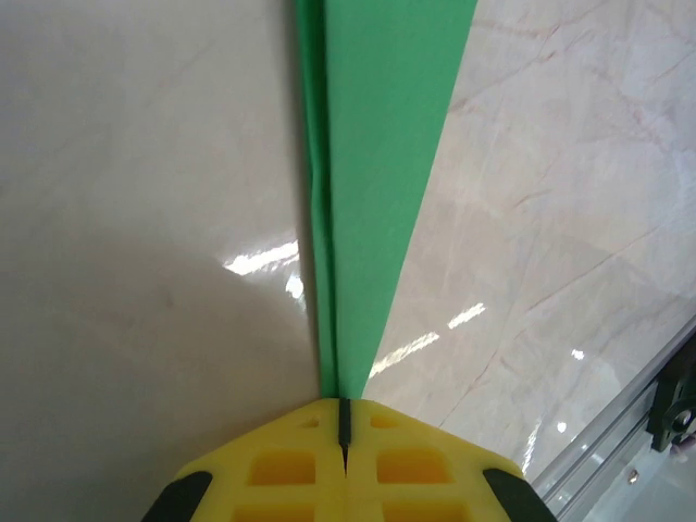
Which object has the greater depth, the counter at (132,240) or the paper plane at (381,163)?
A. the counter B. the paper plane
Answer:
B
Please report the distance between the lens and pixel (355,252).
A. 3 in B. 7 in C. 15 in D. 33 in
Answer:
A
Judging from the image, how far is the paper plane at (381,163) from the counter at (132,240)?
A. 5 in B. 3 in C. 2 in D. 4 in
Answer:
C
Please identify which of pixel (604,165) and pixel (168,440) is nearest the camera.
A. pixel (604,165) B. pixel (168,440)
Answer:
B
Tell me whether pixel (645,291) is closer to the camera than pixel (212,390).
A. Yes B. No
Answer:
B
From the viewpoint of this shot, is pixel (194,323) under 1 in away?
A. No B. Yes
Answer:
A
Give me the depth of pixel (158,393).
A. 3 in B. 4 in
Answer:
A
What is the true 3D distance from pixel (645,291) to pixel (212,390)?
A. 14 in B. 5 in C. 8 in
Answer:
C
